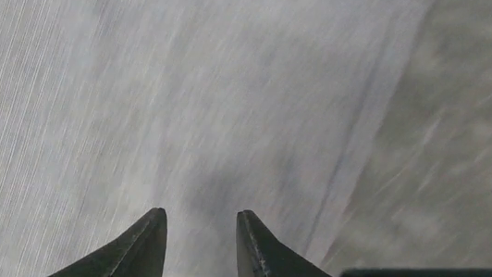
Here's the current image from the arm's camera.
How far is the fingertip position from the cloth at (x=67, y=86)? 82 millimetres.
